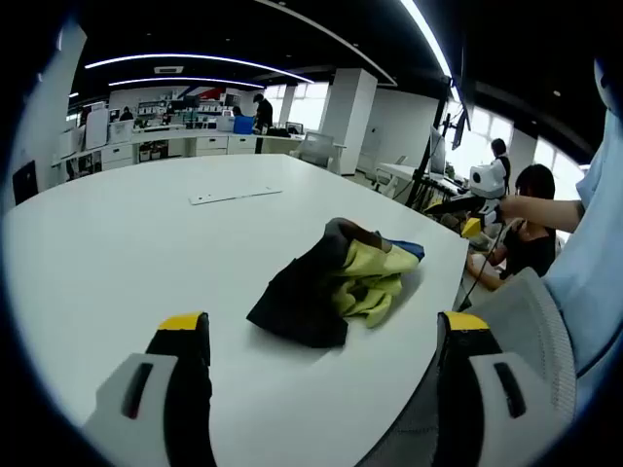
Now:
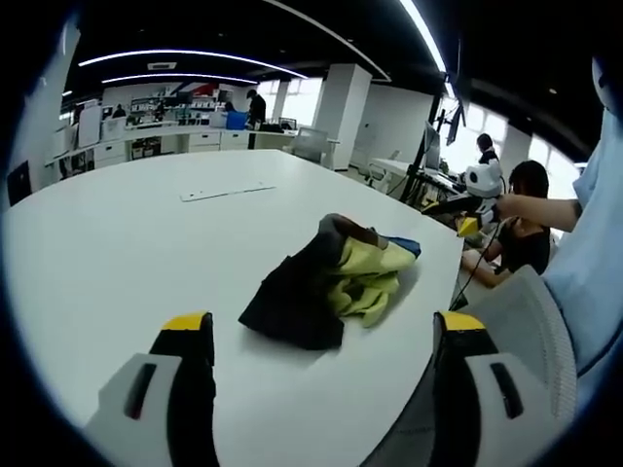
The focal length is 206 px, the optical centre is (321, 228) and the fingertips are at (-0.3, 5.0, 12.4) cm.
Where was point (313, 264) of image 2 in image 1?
[318, 266]
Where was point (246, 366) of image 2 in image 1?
[249, 363]
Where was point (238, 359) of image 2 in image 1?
[243, 356]
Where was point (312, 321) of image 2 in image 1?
[317, 320]
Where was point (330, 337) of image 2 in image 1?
[334, 336]
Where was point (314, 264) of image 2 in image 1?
[320, 265]
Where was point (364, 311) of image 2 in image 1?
[368, 312]
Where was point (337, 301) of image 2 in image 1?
[341, 301]
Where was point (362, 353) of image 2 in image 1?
[365, 353]
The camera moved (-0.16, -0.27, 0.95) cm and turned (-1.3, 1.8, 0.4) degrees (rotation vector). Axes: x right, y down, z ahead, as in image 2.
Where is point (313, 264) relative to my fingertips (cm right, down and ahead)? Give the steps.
In image 1: (318, 266)
Lens distortion: small
With the camera's turn undone = (318, 266) rotated by (1.3, -1.8, -0.4) degrees = (312, 261)
Disparity in y = 261 - 264 = -3 px, too small to triangulate
Estimated depth ≈ 22.4 cm
Right of the camera = (x - centre x) · depth / focal length = (313 - 321) · 22.4 / 206 = -0.9 cm
Down from the camera = (y - centre y) · depth / focal length = (264 - 228) · 22.4 / 206 = 3.9 cm
From the fingertips = (right, down, depth) - fingertips = (-0.9, 3.9, 22.4) - (-0.3, 5.0, 12.4) = (-0.6, -1.1, 10.0) cm
Would the fingertips close on that exact spot? no
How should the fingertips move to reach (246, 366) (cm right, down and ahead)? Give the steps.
In image 1: (249, 363)
Lens distortion: too large to triangulate
Estimated depth ≈ 16.5 cm
Right of the camera ≈ -7.6 cm
Down from the camera ≈ 14.1 cm
From the fingertips = (right, down, depth) - fingertips = (-7.6, 14.1, 16.5) - (-0.3, 5.0, 12.4) = (-7.3, 9.1, 4.1) cm
Would the fingertips close on that exact spot? no
